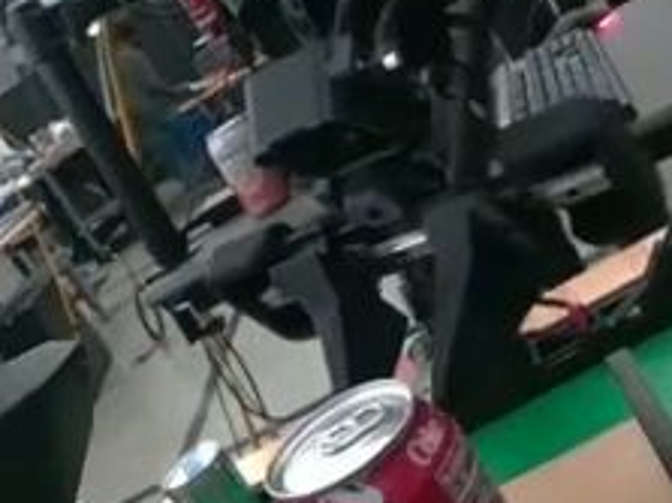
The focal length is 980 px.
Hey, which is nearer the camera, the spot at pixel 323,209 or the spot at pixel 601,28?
The spot at pixel 323,209
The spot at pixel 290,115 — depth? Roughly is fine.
35 cm
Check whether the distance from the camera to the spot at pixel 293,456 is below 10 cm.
Nope
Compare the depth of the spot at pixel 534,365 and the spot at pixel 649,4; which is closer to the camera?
The spot at pixel 534,365
